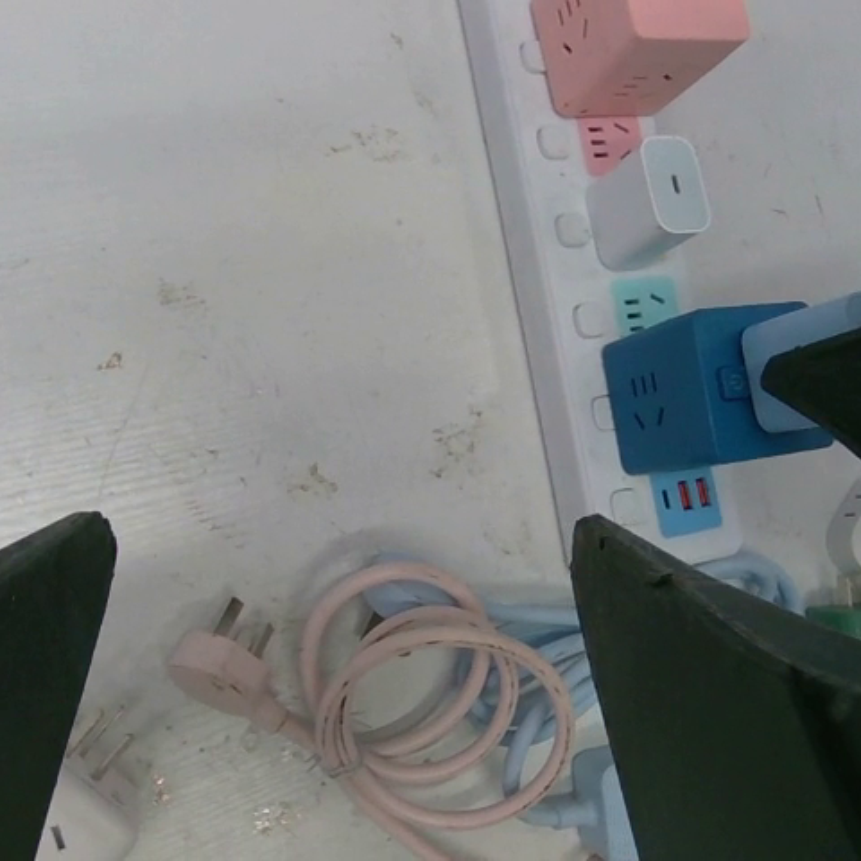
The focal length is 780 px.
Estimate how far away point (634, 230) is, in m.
0.325
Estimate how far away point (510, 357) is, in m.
0.365
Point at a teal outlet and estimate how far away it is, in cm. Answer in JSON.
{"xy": [641, 295], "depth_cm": 35.5}
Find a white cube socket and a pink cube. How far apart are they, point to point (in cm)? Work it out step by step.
White cube socket: at (646, 201), depth ≈ 31.3 cm
Pink cube: at (630, 49), depth ≈ 30.6 cm
Gap across the image ≈ 5.9 cm
Depth gap = 31.3 - 30.6 = 0.7 cm
Straight-line distance = sqrt(gap across the image^2 + depth gap^2) = sqrt(5.9^2 + 0.7^2) = 5.9 cm
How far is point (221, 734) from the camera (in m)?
0.306
